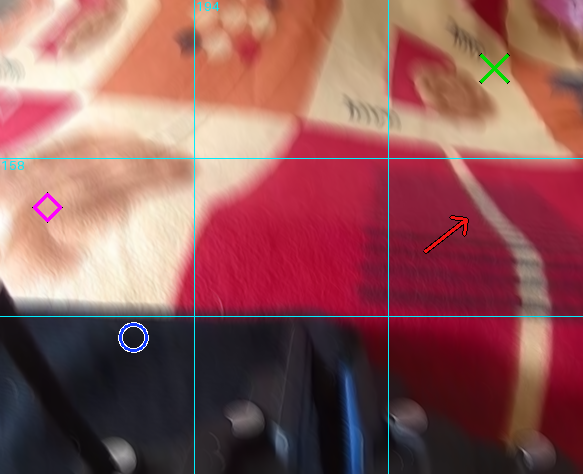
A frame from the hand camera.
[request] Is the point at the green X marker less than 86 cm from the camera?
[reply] yes
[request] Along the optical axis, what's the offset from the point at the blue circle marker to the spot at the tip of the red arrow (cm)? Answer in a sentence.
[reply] The spot at the tip of the red arrow sits deeper in the scene than the point at the blue circle marker, by 4.1 cm.
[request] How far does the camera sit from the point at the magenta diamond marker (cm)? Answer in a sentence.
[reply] The point at the magenta diamond marker appears at a camera distance of 19.3 cm.
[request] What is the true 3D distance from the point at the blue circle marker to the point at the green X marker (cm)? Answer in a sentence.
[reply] The straight-line distance between the point at the blue circle marker and the point at the green X marker is 56.0 cm.
